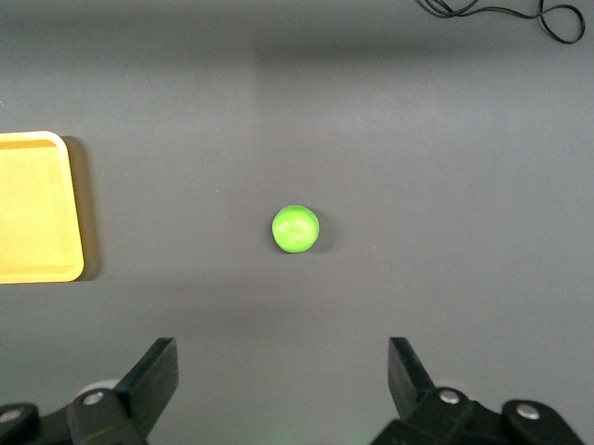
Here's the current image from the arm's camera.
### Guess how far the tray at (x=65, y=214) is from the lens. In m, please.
Maybe 0.651 m.

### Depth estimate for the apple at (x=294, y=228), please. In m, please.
Roughly 0.567 m.

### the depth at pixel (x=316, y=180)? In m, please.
The depth is 0.620 m.

